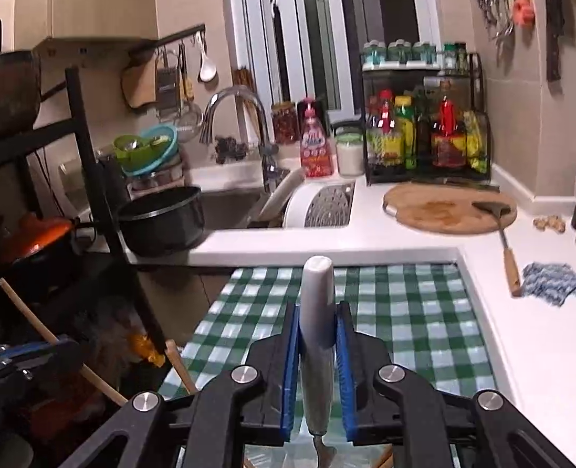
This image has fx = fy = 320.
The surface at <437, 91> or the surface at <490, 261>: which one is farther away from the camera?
The surface at <437, 91> sits farther back.

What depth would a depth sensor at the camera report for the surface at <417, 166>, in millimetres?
952 mm.

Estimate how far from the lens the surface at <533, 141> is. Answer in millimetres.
Maybe 565 mm.

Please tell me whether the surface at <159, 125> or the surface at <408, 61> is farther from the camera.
It's the surface at <159, 125>.

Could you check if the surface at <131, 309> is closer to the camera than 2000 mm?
Yes

